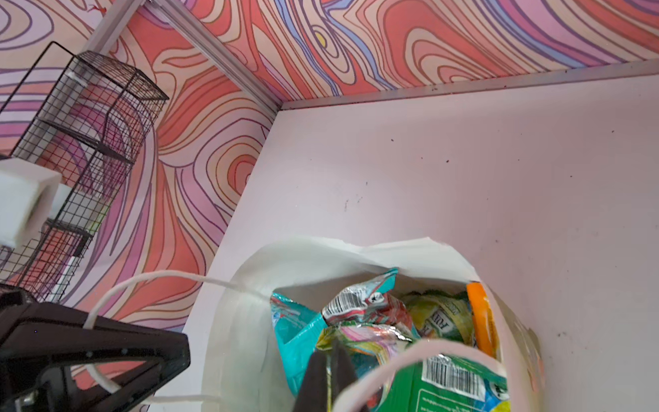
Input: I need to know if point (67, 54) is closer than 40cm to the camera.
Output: No.
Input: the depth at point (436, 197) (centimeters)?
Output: 49.6cm.
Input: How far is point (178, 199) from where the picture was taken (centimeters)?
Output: 74.3cm.
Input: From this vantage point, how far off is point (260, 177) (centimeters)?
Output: 77.8cm.
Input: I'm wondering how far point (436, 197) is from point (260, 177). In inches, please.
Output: 16.8in.
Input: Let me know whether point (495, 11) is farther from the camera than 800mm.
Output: No.
